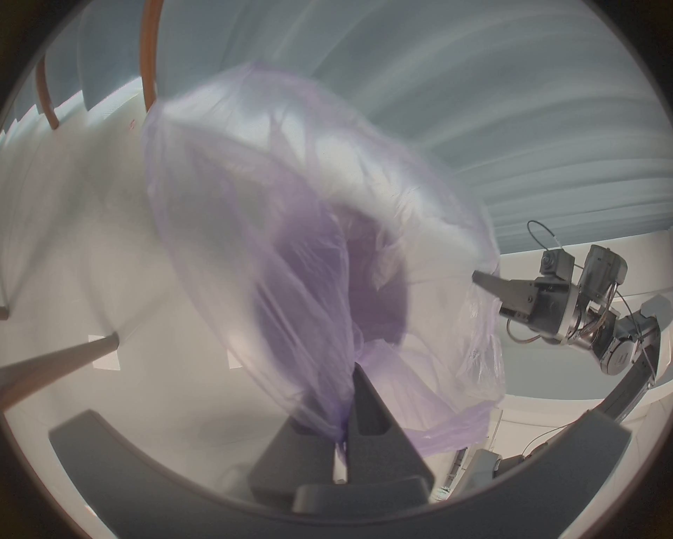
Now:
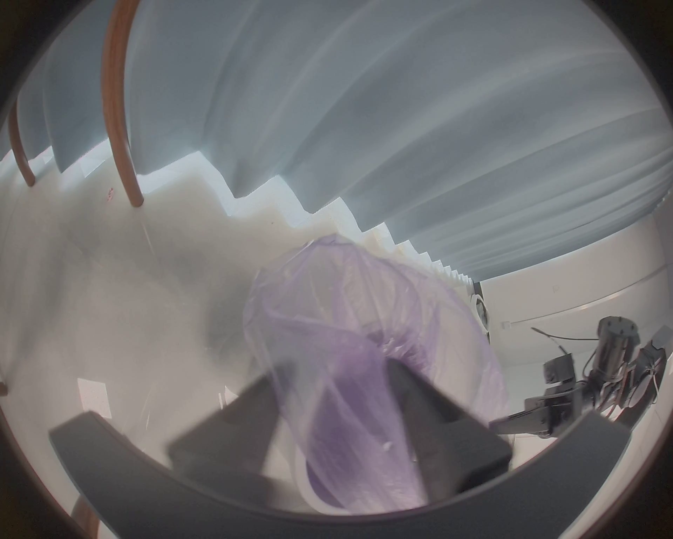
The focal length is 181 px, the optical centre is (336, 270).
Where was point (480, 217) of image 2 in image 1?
[487, 173]
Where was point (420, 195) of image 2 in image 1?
[420, 133]
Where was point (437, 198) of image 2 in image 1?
[442, 145]
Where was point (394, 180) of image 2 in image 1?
[396, 118]
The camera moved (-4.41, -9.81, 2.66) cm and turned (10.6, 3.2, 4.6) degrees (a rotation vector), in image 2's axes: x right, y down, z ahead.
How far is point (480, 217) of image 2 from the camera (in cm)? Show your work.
In image 1: (487, 173)
Lens distortion: too large to triangulate
Estimated depth: about 56.0 cm
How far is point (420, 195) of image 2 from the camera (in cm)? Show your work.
In image 1: (420, 133)
Lens distortion: too large to triangulate
Estimated depth: about 40.7 cm
